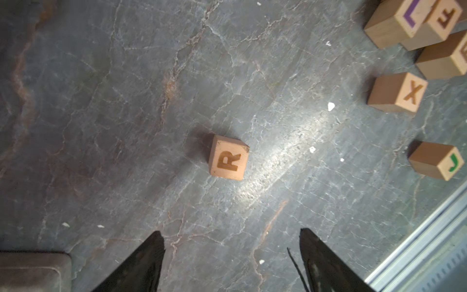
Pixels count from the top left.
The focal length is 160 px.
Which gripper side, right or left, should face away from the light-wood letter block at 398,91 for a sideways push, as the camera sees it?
left

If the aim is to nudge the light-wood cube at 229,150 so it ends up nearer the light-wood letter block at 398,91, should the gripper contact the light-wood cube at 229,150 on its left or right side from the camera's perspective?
left

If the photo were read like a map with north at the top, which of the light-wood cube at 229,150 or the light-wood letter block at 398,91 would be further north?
the light-wood letter block

